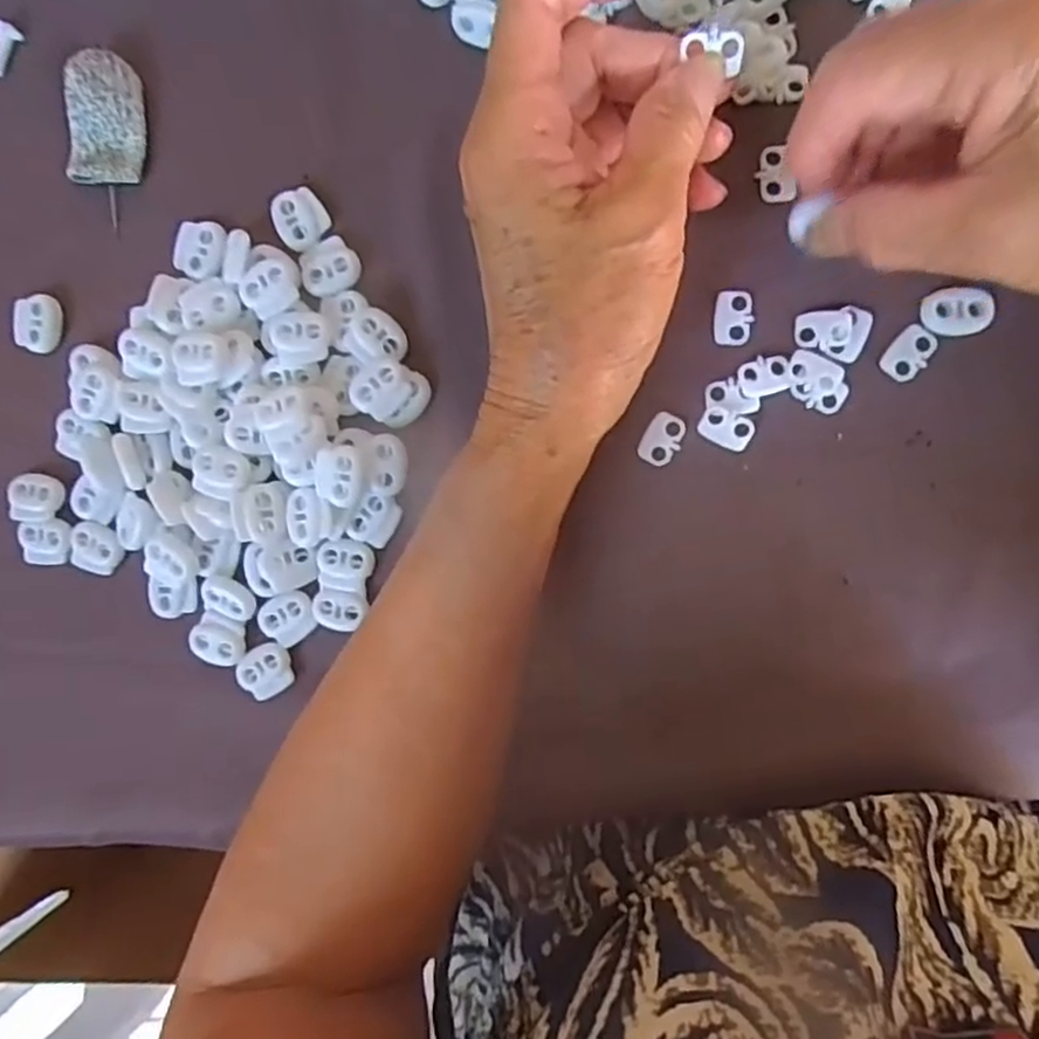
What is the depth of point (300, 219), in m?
0.290
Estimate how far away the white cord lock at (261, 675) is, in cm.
30.5
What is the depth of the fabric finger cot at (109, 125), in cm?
29.6
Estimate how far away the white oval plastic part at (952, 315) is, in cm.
26.5
